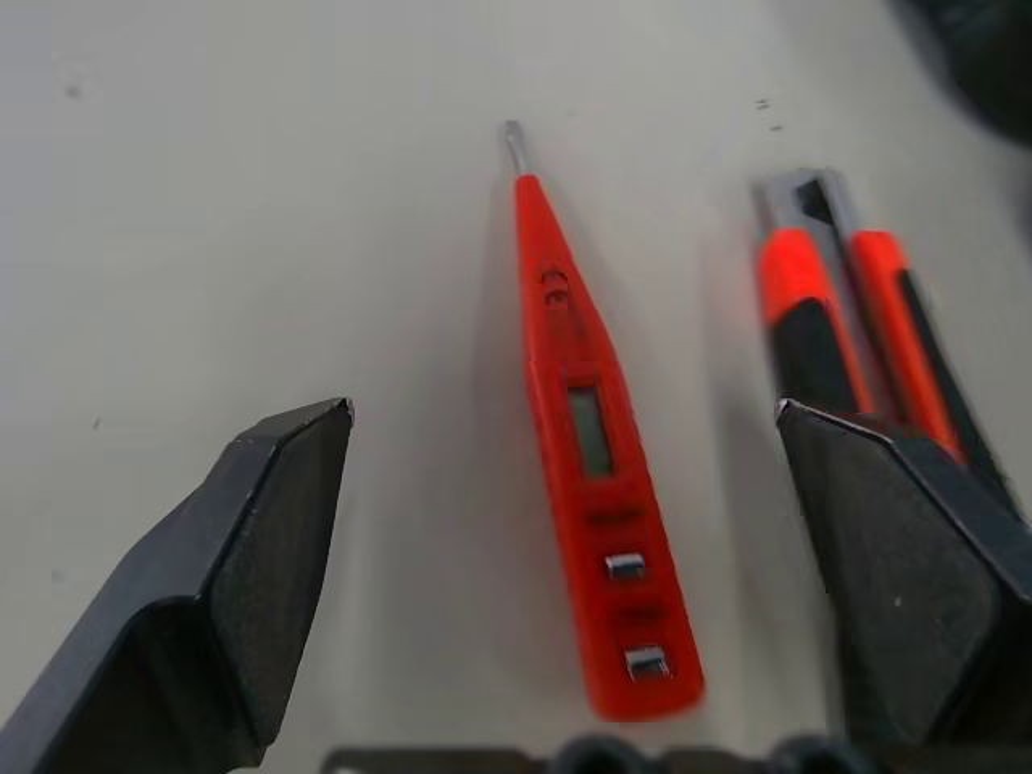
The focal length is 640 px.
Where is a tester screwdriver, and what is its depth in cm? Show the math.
Pixel: (594, 460)
Edge pixels: (515, 185), (654, 717)
Span in the image = √((654 − 515)² + (717 − 185)²) = 550 px
Real span ≈ 9.7 cm
Depth = focal length × real span / span in the image = 640 × 9.7 / 550 = 11.3 cm
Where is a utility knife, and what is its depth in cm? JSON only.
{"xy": [837, 323], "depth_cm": 11.6}
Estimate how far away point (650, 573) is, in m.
0.097
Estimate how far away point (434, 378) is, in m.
0.117
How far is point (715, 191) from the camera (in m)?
0.137
